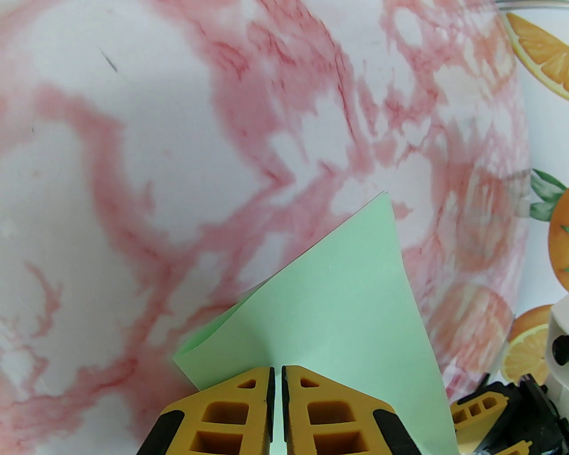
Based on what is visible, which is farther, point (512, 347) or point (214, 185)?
point (512, 347)

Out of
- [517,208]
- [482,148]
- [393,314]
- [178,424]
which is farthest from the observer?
[517,208]

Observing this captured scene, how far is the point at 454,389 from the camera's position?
0.255 m

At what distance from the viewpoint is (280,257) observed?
0.294 feet

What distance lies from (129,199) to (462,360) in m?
0.320

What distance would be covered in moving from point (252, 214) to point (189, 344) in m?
0.040

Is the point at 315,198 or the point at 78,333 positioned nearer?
the point at 78,333

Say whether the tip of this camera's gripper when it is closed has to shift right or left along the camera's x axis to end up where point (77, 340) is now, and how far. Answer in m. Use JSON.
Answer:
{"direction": "left", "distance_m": 0.045}

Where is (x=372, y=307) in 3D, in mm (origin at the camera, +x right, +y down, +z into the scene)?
(41, 33, 120)

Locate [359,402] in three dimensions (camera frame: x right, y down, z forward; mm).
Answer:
(22, 45, 66)

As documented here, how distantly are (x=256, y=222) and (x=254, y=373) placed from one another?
4.5 cm

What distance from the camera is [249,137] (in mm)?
78

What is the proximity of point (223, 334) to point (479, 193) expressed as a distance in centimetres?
20.9

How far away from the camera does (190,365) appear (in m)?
0.077

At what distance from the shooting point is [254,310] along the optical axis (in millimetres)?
86

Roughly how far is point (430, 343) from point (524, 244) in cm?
42.7

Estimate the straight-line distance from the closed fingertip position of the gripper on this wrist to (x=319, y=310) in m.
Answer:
0.029

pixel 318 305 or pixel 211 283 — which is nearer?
pixel 211 283

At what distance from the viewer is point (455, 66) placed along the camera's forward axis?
0.151 m

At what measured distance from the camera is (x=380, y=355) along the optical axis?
0.433 ft

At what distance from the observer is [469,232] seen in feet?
0.590

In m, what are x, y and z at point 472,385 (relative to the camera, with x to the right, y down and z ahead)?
(0.304, 0.242, 0.332)

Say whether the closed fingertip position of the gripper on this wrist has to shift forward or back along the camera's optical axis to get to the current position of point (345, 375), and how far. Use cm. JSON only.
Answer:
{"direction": "forward", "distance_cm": 2.6}

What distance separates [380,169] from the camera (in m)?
0.111

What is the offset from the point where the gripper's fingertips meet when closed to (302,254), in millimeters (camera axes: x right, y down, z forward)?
(13, -38, 2)

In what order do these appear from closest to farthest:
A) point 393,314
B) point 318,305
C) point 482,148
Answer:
point 318,305 → point 393,314 → point 482,148

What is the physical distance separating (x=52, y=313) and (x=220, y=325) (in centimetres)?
4.7
